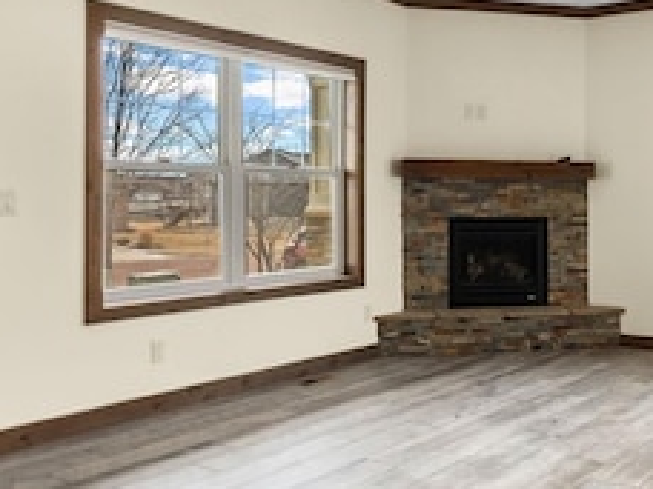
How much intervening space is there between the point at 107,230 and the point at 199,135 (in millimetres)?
794

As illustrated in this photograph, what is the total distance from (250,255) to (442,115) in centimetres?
187

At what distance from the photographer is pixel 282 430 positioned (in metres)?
4.21

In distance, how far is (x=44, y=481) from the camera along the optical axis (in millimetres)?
3732

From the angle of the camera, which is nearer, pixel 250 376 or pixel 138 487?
pixel 138 487

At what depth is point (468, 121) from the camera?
6.07 meters

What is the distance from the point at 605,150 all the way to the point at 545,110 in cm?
59

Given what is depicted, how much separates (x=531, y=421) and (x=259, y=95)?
2.76 m

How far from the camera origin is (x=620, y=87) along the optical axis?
5.79 m

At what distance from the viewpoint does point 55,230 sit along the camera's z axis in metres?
4.34

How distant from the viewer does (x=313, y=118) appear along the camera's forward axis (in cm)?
574

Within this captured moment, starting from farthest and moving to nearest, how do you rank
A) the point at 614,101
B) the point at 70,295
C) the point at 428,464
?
the point at 614,101, the point at 70,295, the point at 428,464

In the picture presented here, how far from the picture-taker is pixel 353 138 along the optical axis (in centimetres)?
578

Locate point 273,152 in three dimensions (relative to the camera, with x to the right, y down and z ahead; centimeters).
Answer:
(-29, -61, 548)

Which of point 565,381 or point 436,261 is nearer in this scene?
point 565,381

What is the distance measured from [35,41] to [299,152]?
1.85m

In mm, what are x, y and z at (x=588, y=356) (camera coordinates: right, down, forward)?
(1953, 844, 5545)

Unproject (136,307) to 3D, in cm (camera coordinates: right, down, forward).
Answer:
(-95, 34, 466)

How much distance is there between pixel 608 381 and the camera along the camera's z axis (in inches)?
186

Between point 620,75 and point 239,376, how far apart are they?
3.58 meters

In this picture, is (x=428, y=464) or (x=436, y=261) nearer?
(x=428, y=464)

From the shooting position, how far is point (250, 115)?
209 inches

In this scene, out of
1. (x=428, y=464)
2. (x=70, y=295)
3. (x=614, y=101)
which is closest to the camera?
(x=428, y=464)
